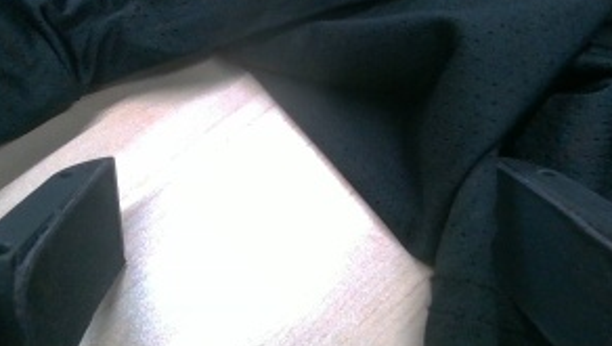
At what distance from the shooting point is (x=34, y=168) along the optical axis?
0.094m

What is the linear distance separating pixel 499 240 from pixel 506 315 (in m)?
0.014

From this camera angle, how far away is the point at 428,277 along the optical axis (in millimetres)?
105

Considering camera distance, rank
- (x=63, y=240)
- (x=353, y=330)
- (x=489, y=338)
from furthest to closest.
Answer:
1. (x=353, y=330)
2. (x=489, y=338)
3. (x=63, y=240)

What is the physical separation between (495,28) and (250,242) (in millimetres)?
69

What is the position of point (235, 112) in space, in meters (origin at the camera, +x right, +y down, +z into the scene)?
(-0.019, -0.016, 0.118)

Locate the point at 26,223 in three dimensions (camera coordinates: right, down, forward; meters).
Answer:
(-0.043, 0.008, 0.066)

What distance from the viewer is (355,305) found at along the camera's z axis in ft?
0.388

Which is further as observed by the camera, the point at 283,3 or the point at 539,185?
the point at 283,3

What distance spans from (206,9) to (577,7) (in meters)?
0.084

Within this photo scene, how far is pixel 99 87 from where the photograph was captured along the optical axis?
112 mm

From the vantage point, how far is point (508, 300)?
92 millimetres

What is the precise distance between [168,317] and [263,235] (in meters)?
0.031

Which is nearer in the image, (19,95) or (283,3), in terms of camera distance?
(19,95)

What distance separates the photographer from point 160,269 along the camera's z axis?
0.313 ft

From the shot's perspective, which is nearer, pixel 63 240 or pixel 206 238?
pixel 63 240

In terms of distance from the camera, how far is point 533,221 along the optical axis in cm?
8.5

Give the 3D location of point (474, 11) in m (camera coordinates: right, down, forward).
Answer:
(0.036, -0.035, 0.101)

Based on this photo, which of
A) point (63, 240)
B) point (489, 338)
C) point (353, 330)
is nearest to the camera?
point (63, 240)

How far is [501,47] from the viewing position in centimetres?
9.9

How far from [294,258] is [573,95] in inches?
2.73

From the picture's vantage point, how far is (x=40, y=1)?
0.094 meters

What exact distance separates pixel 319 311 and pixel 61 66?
0.086 metres
